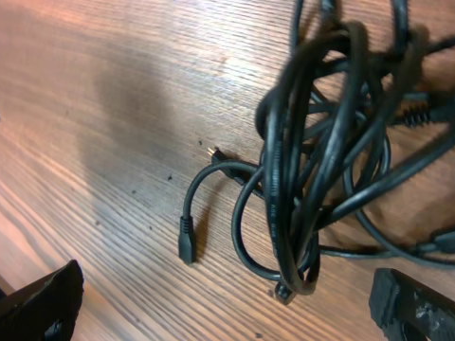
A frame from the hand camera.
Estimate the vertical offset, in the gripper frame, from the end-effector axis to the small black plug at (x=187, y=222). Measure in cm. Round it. 6 cm down
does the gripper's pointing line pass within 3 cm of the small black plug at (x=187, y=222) no
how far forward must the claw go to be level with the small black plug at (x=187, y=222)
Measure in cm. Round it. 12 cm
